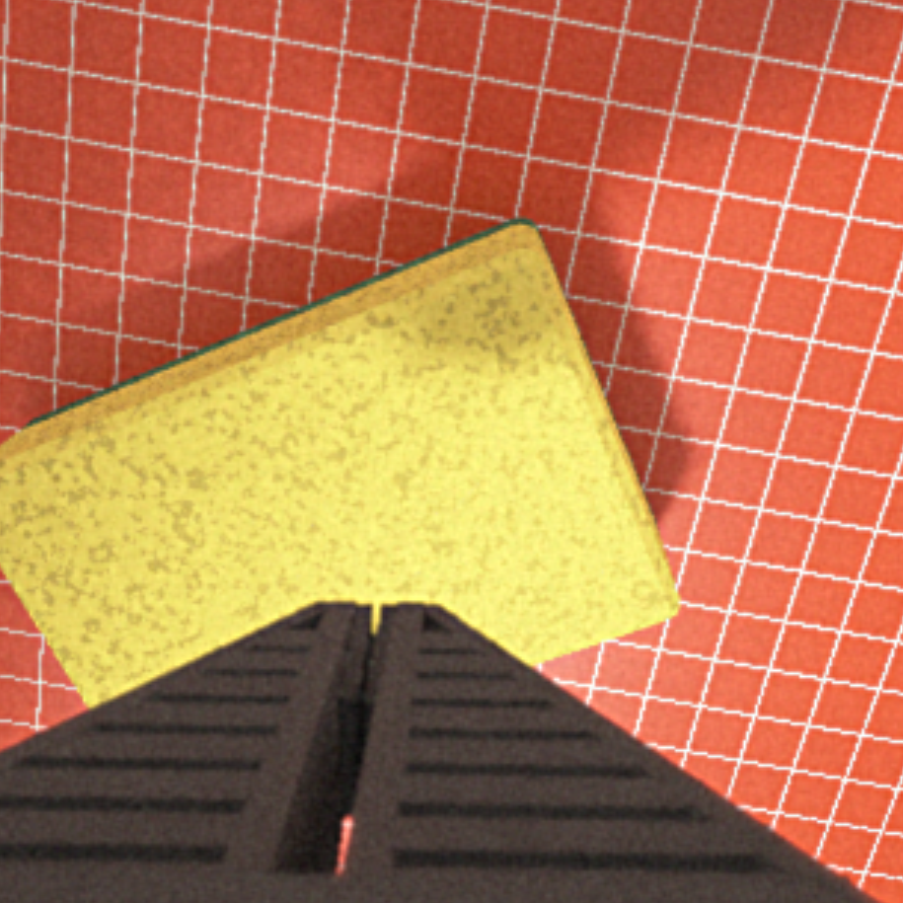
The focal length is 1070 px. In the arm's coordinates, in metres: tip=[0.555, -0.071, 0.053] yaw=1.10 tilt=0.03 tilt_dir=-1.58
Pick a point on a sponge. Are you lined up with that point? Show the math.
Sponge: at (338, 478)
Going straight down, the gripper lands at: (412, 488)
Offset right in the image ≈ -0.012 m
Offset up in the image ≈ 0.001 m
Image right, in the arm's axes = (cos(yaw), sin(yaw)) = (cos(1.10), sin(1.10)) = (0.454, 0.891)
Image up, in the arm's axes = (-sin(yaw), cos(yaw)) = (-0.891, 0.454)
Move = offset right × image right + offset up × image up = -0.012 × (0.454, 0.891) + 0.001 × (-0.891, 0.454) = (-0.006, -0.010) m
New position = tip + move = (0.555, -0.071) + (-0.006, -0.010) = (0.549, -0.081) m
Length of the move = √((-0.006)² + (-0.010)²) = 0.012 m
Lined up (within 0.02 m)? 0.012 < 0.02, so yes
